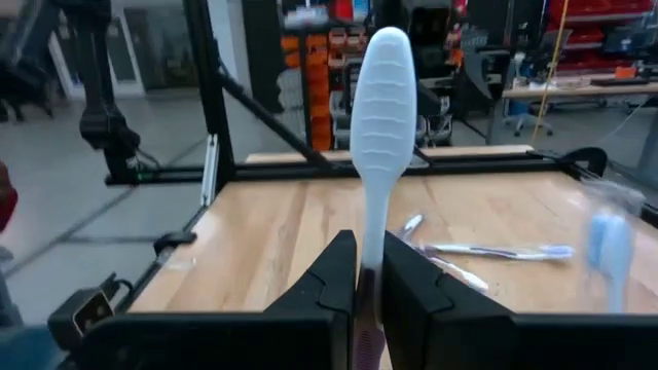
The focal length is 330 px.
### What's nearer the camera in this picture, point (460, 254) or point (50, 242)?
point (460, 254)

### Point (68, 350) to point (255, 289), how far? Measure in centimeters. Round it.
19

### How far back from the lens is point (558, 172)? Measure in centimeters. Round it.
69

